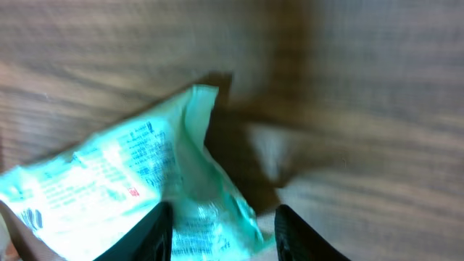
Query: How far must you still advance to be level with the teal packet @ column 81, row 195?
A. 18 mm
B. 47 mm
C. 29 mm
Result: A.
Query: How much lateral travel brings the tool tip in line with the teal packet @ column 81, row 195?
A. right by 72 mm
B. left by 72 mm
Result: B.
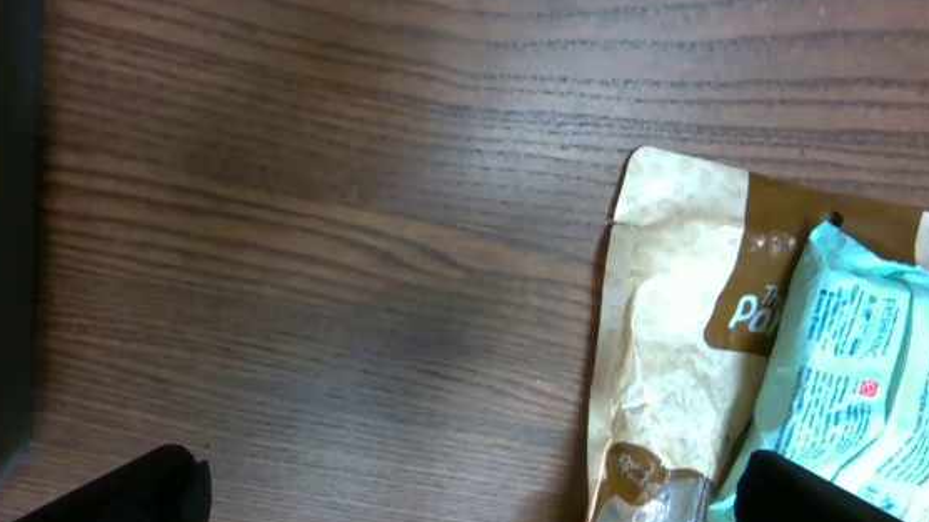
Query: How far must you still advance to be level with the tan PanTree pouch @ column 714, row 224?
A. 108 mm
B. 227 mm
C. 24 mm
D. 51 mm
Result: A.
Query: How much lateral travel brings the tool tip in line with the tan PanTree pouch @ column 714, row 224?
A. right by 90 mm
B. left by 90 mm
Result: A.
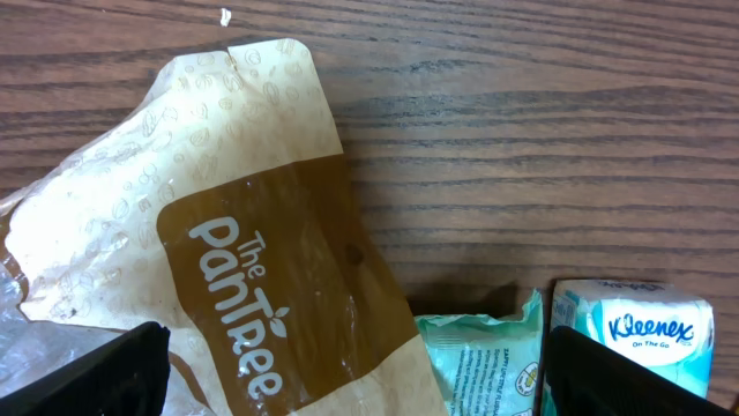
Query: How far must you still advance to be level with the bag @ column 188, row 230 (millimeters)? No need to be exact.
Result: 22 mm
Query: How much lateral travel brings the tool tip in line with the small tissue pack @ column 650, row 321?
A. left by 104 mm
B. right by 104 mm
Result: B.
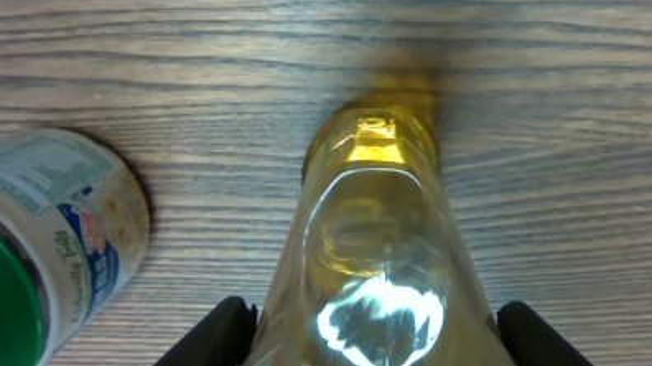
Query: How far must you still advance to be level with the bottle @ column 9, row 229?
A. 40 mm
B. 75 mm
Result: A.
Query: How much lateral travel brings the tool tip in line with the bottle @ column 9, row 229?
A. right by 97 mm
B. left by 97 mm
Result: B.
